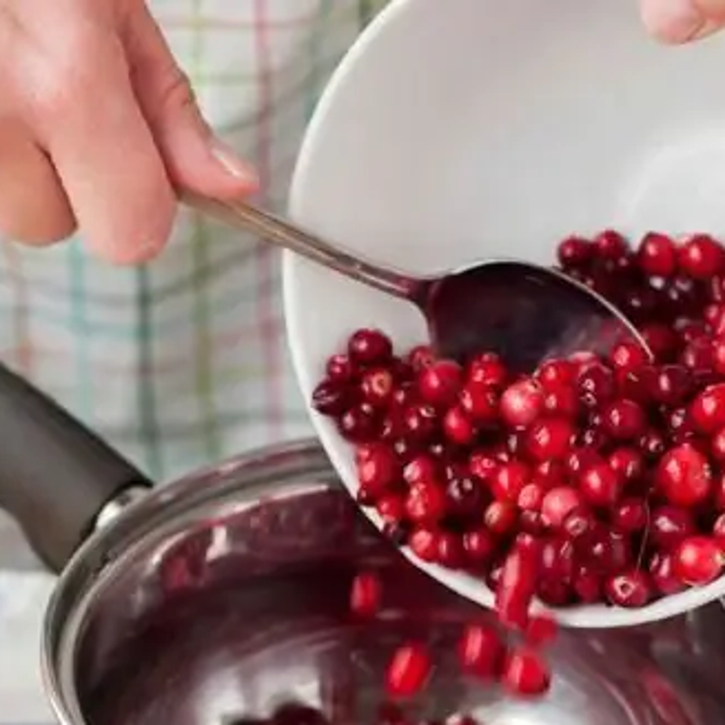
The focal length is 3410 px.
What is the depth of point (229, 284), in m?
0.97
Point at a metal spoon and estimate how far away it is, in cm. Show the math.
Location: (460, 298)
Edges: (185, 200), (637, 338)
Apparent size = √((637 - 185)² + (338 - 200)²) = 473 px
Physical size ≈ 11.3 cm
Depth = focal length × physical size / apparent size = 3410 × 11.3 / 473 = 81.5 cm
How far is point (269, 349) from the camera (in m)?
0.99
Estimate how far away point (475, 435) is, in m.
0.79
